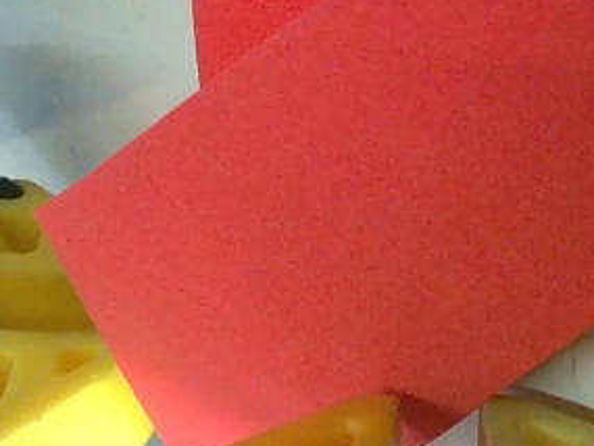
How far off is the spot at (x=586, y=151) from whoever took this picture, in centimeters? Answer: 6.5
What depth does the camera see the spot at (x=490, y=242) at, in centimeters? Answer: 7.5
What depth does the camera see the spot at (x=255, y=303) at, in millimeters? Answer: 100
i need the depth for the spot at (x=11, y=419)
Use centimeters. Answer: 12.9
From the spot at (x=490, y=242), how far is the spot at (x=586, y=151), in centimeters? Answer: 1.4
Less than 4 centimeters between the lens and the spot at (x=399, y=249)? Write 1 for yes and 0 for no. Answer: 0
